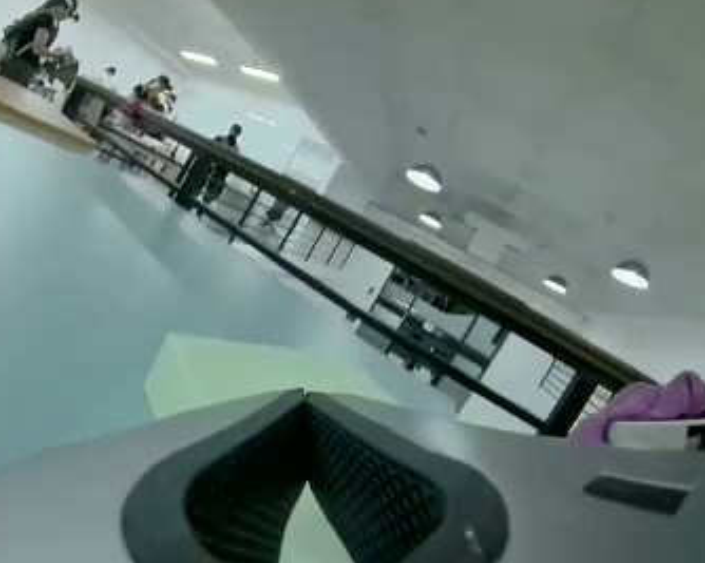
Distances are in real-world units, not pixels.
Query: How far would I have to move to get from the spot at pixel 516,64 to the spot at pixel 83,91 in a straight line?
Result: It's about 4.02 metres.
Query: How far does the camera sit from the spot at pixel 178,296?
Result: It's about 0.44 metres away.
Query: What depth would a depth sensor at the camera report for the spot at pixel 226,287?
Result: Close to 0.60 metres.
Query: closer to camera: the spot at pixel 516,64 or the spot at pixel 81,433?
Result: The spot at pixel 81,433, I think.
